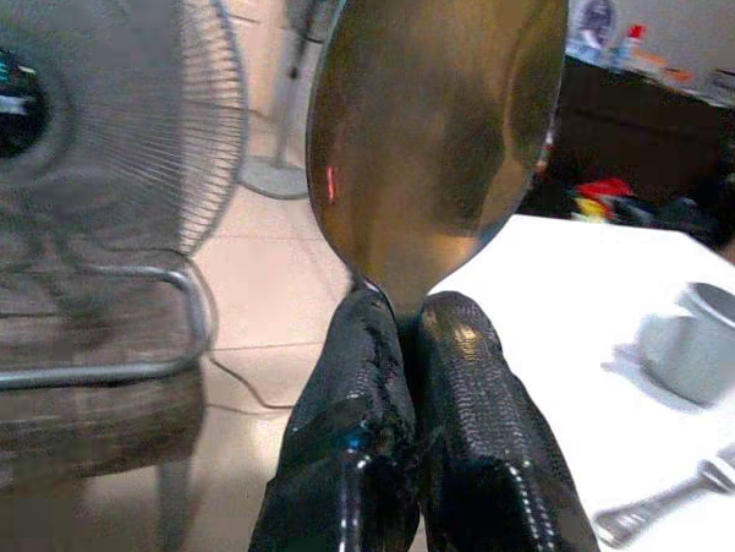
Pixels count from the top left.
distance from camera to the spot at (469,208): 10 cm
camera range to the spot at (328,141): 9 cm
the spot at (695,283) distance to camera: 40 cm
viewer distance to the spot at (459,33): 9 cm
